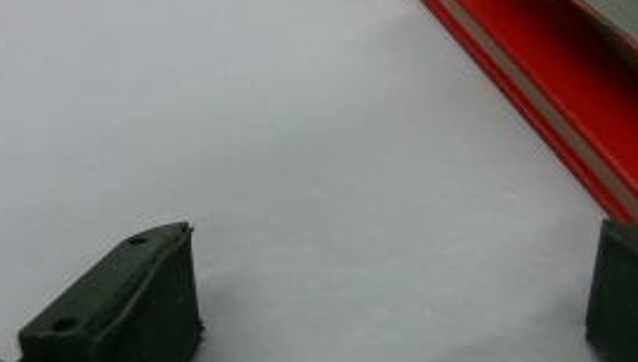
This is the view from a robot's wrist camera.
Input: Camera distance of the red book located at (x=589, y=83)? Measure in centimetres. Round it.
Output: 12 centimetres.
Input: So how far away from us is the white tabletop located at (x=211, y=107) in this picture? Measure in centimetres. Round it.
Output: 13 centimetres.
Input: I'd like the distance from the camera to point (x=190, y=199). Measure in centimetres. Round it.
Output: 12 centimetres.
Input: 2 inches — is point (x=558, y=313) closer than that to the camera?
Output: No.
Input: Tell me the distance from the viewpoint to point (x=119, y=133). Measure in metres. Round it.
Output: 0.13 metres.
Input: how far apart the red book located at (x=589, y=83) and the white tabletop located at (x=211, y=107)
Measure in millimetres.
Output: 91 millimetres.
